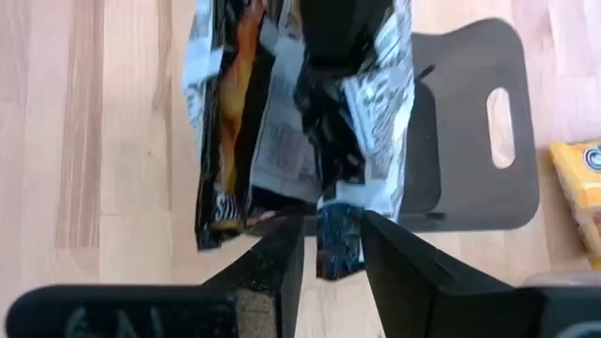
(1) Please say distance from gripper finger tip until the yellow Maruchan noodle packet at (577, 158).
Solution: 29.0 centimetres
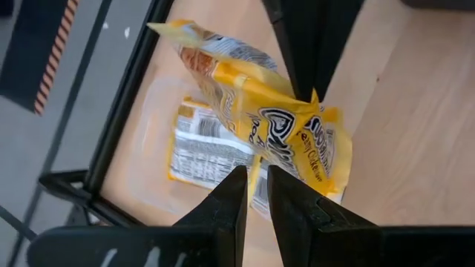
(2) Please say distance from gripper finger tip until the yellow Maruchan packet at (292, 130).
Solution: 2.6 centimetres
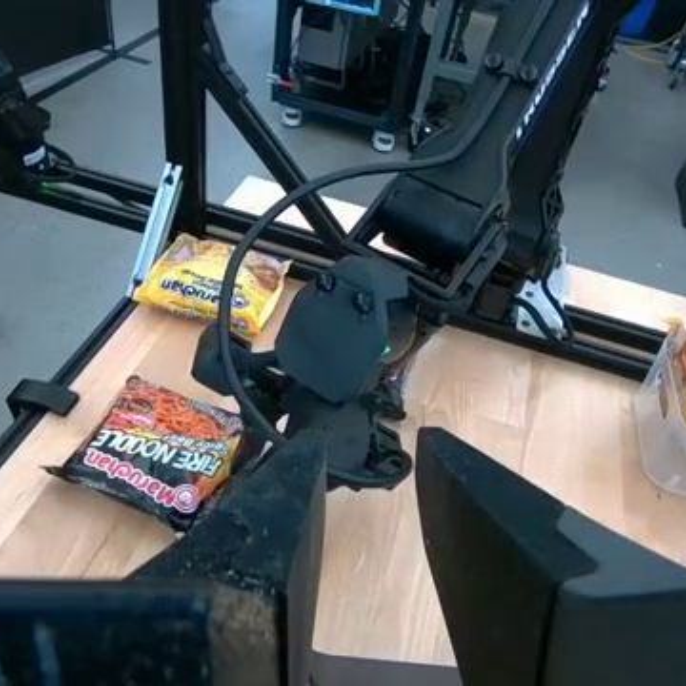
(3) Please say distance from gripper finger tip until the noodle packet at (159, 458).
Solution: 41.1 centimetres
